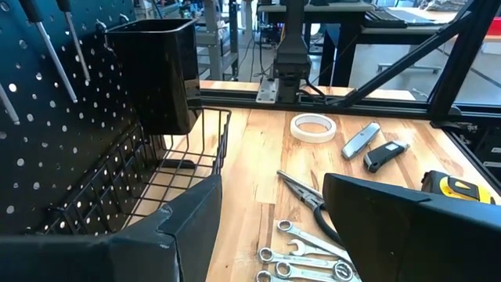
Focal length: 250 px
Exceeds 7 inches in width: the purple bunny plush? Not in frame
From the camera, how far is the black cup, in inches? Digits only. 11.0
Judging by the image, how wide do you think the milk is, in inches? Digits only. No milk visible
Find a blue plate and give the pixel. Can't see any blue plate
